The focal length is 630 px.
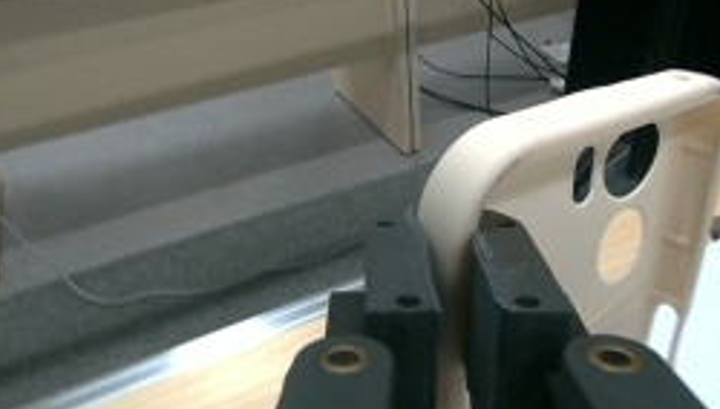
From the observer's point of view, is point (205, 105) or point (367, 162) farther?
point (205, 105)

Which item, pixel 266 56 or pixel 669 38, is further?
pixel 266 56

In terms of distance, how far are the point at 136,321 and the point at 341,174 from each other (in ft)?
2.379

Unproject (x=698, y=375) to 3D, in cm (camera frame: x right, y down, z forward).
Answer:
(20.8, 10.6, 37.2)

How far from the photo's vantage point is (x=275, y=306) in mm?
1453

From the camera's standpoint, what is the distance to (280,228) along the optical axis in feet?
5.567

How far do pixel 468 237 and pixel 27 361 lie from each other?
1.539 meters

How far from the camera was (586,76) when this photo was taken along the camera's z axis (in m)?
1.570

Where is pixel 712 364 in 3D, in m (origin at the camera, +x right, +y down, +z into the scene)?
(0.221, 0.100, 0.378)

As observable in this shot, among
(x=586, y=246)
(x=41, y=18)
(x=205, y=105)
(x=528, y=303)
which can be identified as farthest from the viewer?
(x=205, y=105)

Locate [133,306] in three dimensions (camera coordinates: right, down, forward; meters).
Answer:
(-0.534, 0.243, 1.502)

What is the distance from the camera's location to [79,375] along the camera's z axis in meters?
1.343

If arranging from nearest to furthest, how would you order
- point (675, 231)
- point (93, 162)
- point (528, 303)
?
point (528, 303), point (675, 231), point (93, 162)

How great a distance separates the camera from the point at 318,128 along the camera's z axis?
2.148m

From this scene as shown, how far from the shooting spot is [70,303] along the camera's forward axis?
153.7 cm

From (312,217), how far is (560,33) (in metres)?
1.021

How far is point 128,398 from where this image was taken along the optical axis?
0.436 metres

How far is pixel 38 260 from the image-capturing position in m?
1.686

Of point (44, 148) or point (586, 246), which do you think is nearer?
point (586, 246)

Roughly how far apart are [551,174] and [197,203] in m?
1.805

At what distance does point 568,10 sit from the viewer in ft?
6.067

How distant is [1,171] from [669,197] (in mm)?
2329

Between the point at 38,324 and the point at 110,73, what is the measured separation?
60.9 centimetres
